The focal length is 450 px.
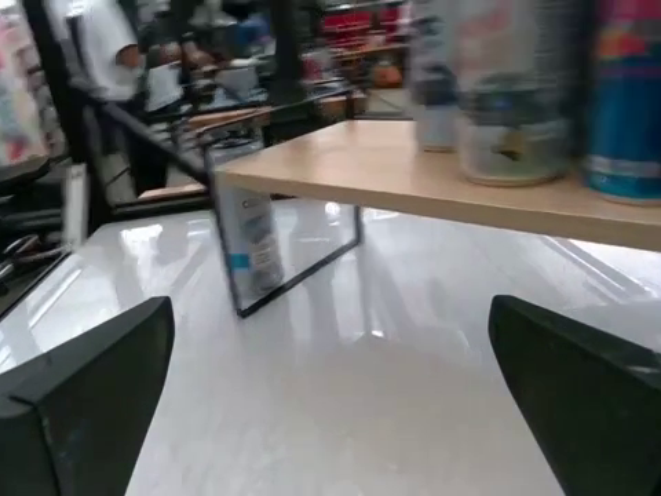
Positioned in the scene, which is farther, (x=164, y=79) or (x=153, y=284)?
(x=164, y=79)

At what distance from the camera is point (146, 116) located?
2.351 m

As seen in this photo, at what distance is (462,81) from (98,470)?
0.236 metres

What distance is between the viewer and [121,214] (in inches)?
29.71

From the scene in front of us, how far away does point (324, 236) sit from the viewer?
0.585 meters

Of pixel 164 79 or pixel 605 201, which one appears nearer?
pixel 605 201

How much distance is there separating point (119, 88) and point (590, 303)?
99.45 inches

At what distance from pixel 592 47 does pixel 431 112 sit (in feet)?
0.358

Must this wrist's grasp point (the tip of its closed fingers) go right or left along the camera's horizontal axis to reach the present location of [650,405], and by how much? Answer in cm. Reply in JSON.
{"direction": "right", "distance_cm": 4.7}

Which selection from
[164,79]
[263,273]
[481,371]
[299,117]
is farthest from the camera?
[164,79]

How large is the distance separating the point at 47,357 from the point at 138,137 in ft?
2.310

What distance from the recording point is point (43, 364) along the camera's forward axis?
0.066m

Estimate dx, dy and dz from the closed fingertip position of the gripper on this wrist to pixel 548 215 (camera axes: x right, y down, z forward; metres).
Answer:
(0.098, -0.033, 0.101)

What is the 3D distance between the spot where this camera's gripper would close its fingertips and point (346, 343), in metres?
0.282

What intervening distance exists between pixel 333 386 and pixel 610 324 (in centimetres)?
22.6

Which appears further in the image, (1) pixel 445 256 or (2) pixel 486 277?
(1) pixel 445 256

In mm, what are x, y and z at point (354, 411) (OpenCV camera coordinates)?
(16, 115, 315)

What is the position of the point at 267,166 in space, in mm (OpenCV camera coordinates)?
(-51, -65, 352)

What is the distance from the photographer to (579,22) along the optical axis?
213 millimetres

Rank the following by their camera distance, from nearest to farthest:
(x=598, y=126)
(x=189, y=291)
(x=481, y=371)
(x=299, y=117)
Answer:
(x=598, y=126) < (x=481, y=371) < (x=189, y=291) < (x=299, y=117)

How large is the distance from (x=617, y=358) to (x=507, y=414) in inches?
9.95

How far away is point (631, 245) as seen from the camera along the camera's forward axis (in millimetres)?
194

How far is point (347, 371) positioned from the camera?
0.352 meters

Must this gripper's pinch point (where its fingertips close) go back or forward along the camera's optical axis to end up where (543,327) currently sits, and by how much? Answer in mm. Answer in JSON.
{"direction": "back", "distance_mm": 19}

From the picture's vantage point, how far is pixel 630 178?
203mm

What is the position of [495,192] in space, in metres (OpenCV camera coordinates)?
(0.086, -0.029, 0.242)

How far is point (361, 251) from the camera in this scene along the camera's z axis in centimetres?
53.8
